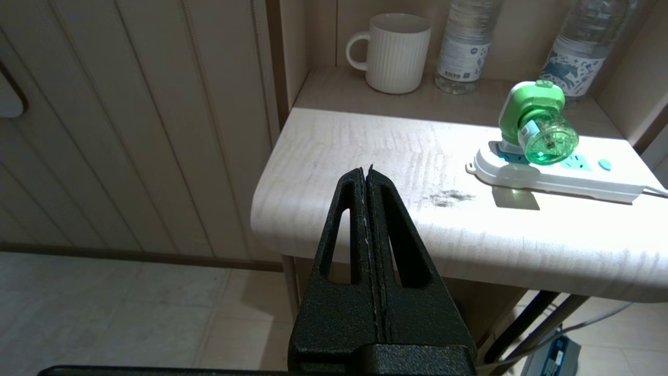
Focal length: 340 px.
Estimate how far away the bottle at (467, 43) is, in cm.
48.0
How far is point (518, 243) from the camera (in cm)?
33.6
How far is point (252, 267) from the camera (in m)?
1.168
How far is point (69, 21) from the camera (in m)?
0.630
